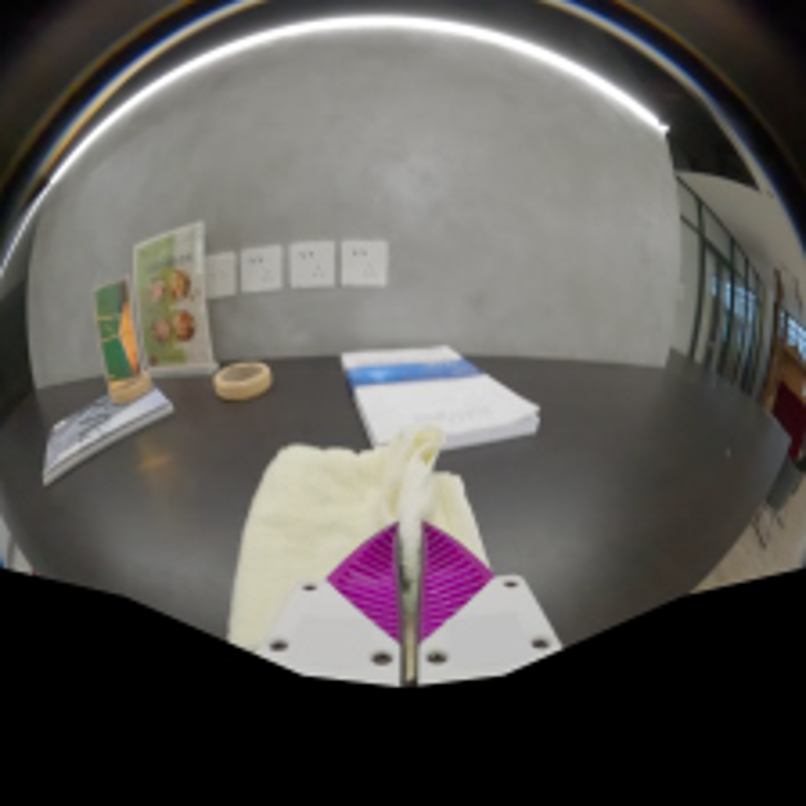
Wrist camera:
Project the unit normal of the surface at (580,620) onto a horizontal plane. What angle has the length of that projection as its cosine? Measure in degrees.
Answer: ~90°
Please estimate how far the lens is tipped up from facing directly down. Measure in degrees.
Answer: ~63°
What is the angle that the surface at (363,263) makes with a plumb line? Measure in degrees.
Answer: ~2°
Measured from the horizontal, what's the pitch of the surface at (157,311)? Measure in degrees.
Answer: ~89°
